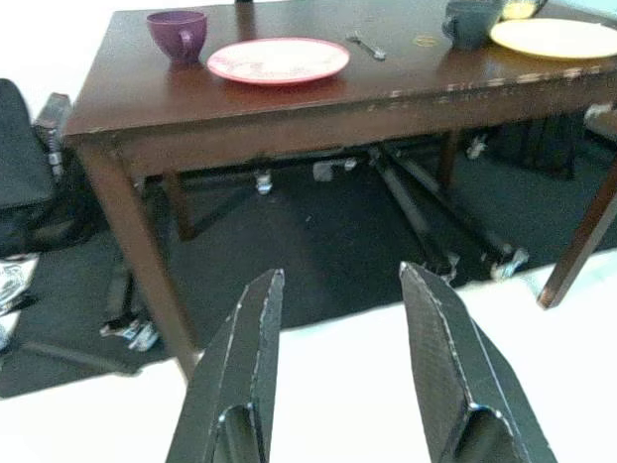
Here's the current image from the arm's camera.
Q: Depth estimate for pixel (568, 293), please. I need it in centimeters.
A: 104.0 cm
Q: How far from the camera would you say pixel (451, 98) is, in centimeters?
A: 52.6 cm
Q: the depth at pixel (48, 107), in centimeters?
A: 111.7 cm
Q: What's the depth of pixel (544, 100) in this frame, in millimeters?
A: 589 mm
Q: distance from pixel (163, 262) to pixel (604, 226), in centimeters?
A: 89.4 cm
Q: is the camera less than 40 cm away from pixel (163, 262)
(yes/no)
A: No
